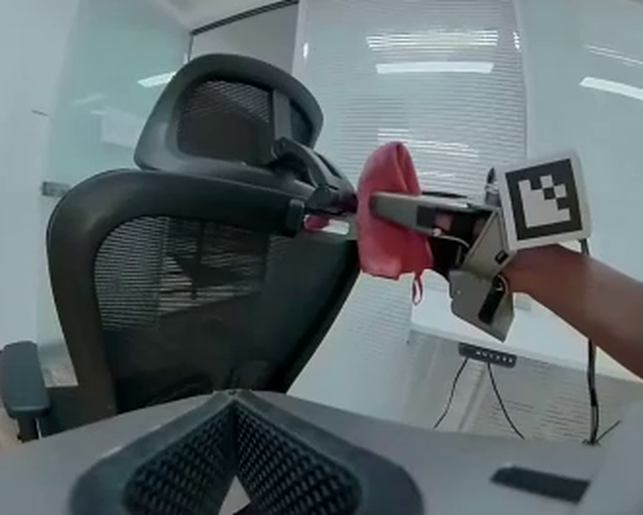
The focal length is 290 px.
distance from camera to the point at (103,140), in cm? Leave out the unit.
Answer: 127.3
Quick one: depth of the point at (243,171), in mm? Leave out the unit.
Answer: 316
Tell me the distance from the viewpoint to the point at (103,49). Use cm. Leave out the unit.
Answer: 112.6
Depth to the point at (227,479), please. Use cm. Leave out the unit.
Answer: 9.0
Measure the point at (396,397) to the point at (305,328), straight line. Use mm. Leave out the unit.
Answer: 1057
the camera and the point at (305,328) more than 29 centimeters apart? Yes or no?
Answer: yes
